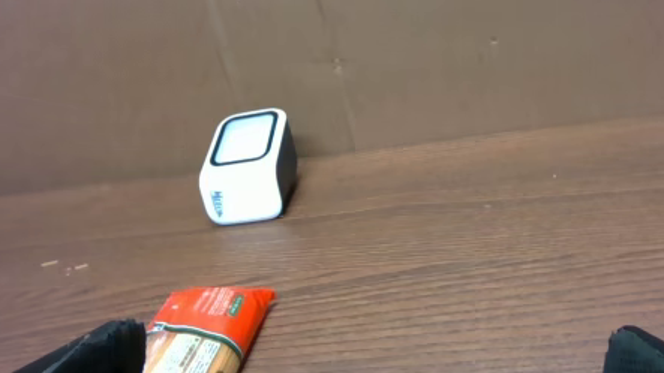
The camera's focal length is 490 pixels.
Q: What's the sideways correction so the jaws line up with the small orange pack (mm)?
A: 123 left
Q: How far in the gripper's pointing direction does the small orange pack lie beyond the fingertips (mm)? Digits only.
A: 197
